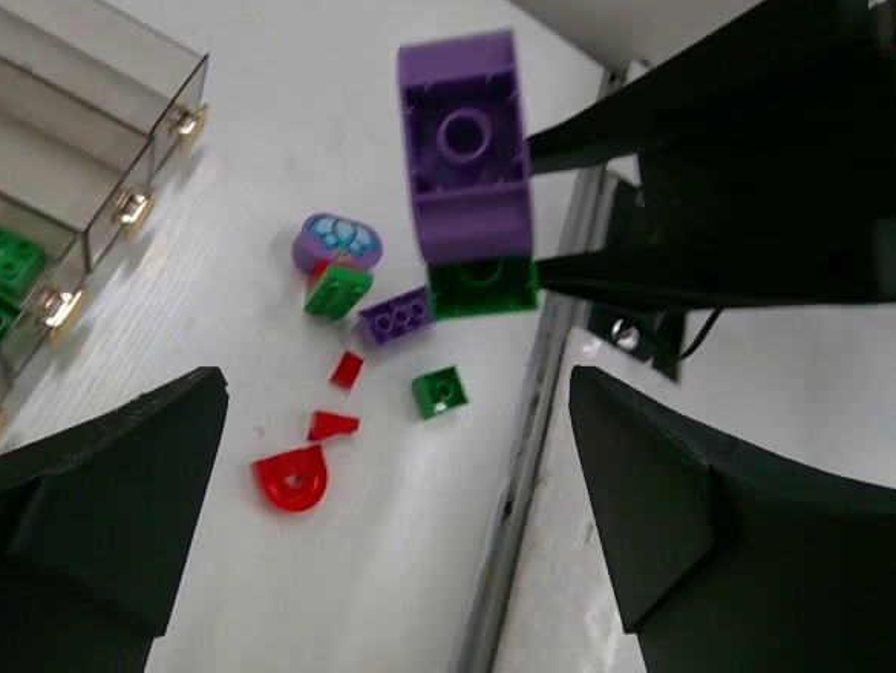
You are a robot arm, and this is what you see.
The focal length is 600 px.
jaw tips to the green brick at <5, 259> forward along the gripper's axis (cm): 16.7
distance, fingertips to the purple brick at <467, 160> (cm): 5.9
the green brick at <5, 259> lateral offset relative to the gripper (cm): 23.9 to the left
